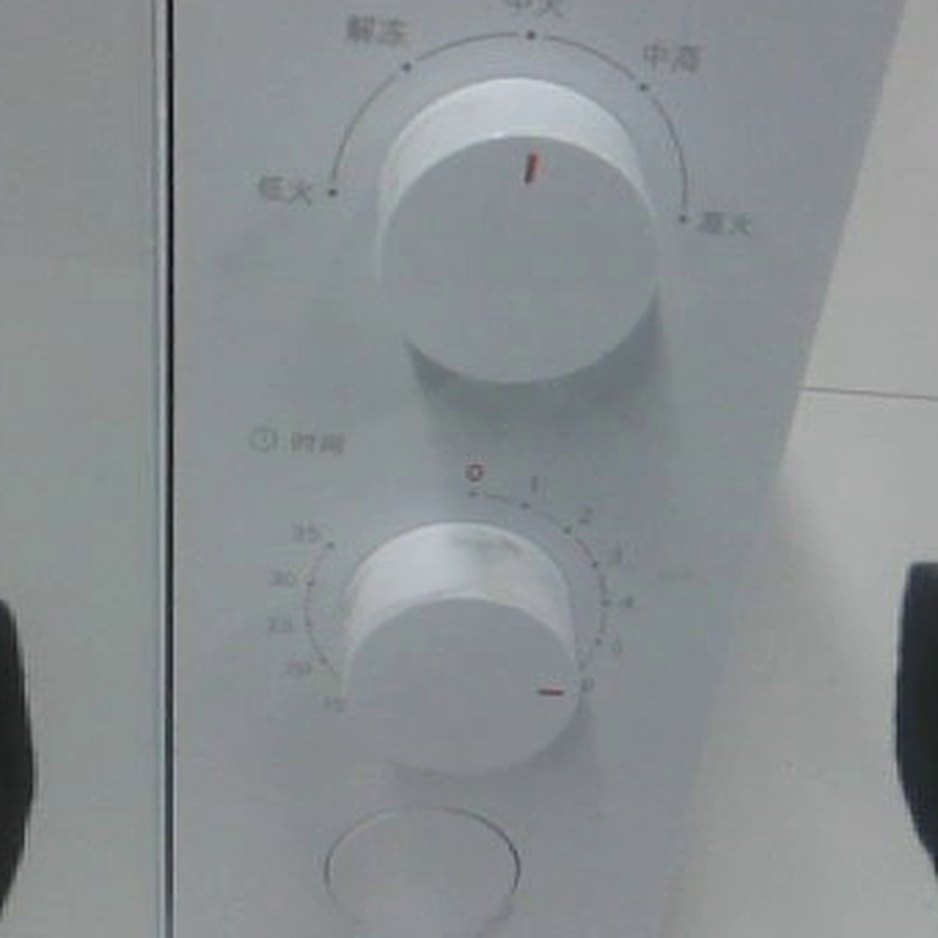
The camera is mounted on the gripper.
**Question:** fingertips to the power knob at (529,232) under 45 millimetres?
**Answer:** no

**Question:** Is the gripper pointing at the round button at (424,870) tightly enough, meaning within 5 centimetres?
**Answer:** no

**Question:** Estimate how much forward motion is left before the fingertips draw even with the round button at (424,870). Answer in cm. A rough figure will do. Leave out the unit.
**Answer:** 11

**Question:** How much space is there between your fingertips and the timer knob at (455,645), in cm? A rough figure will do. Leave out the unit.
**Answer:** 9

